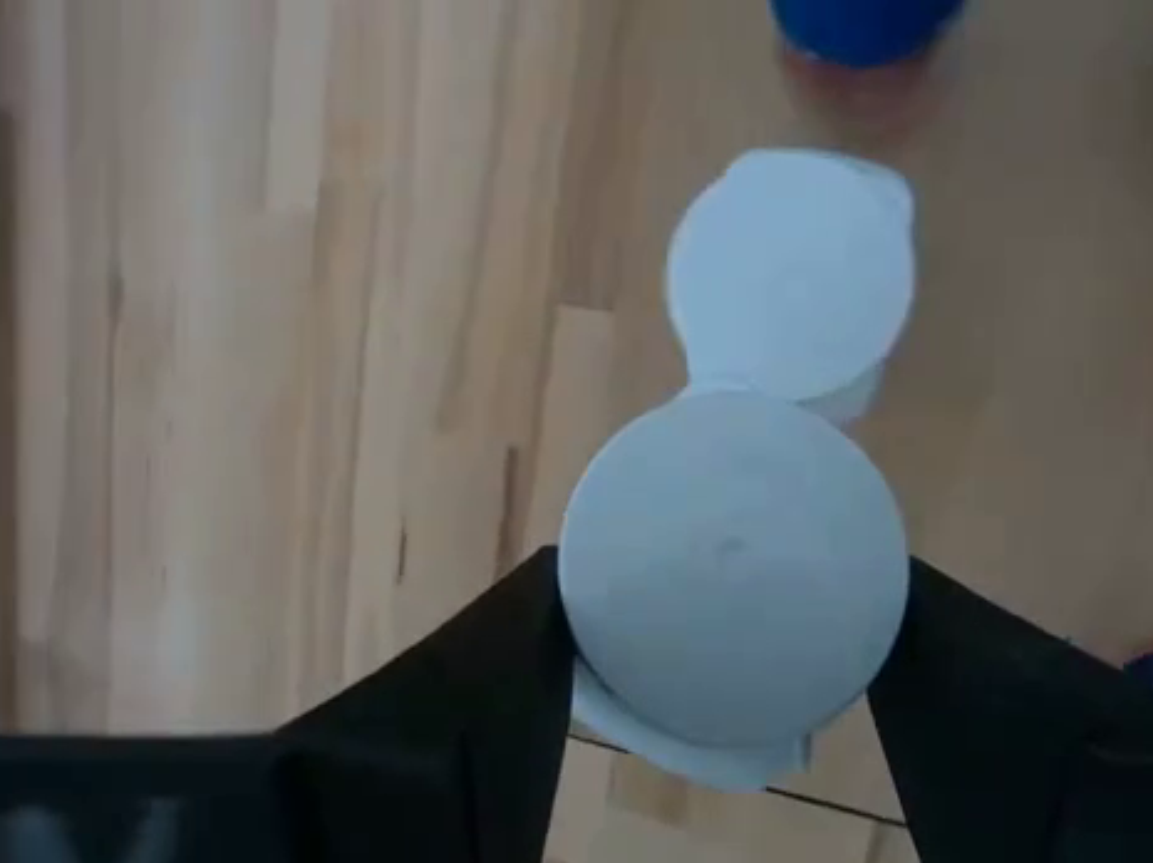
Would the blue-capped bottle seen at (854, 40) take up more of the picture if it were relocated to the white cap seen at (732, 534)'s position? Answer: Yes
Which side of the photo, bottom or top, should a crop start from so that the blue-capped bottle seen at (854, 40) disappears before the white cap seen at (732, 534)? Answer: Top
